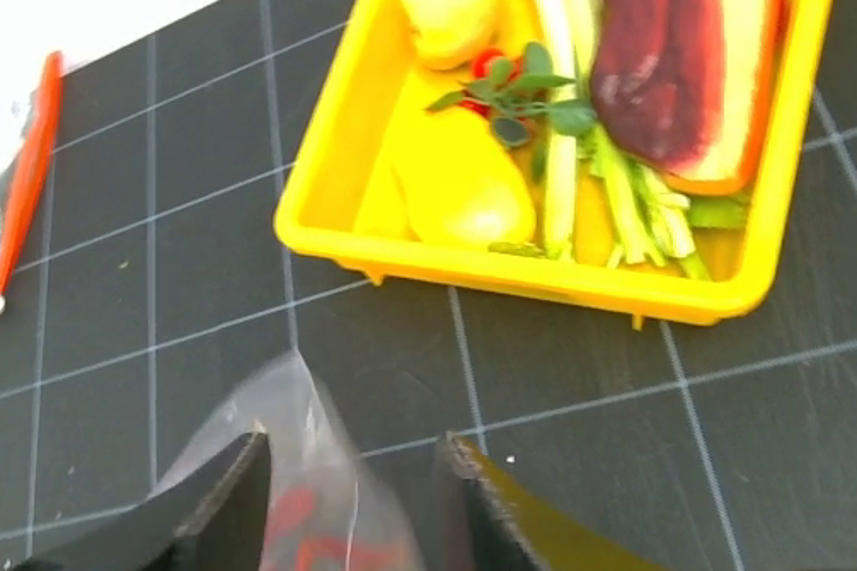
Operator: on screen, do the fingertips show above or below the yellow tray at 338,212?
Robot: The fingertips appear below the yellow tray at 338,212 in the image.
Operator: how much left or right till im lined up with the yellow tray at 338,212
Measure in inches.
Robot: Seen from the wrist camera, the yellow tray at 338,212 is offset from the fingertips by 0.5 in left.
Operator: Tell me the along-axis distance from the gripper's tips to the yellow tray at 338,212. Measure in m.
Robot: The yellow tray at 338,212 lies ahead of the gripper tips, along the gripper axis, by 0.252 m.
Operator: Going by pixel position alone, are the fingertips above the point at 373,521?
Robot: Yes.
